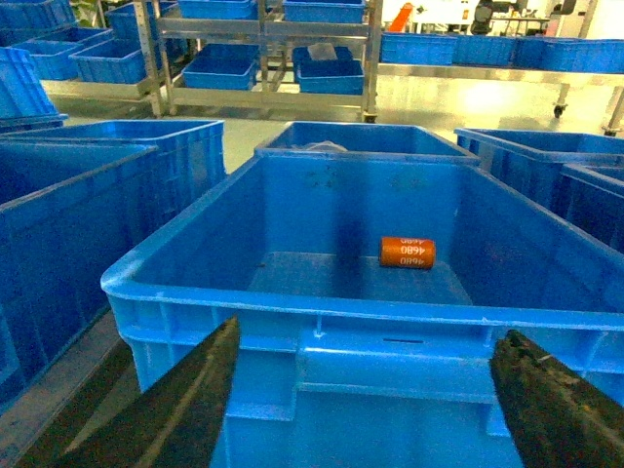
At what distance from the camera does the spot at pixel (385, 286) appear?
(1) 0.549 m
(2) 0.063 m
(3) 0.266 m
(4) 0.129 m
1
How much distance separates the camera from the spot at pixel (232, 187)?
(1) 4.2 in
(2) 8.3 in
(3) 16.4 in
3
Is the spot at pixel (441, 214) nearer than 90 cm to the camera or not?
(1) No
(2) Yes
2
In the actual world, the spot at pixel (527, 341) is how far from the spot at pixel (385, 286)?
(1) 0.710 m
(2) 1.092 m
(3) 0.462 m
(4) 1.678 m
3
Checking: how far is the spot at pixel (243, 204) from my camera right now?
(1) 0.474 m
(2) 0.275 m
1
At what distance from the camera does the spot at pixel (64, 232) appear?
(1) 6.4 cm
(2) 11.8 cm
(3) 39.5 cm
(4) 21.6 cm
3
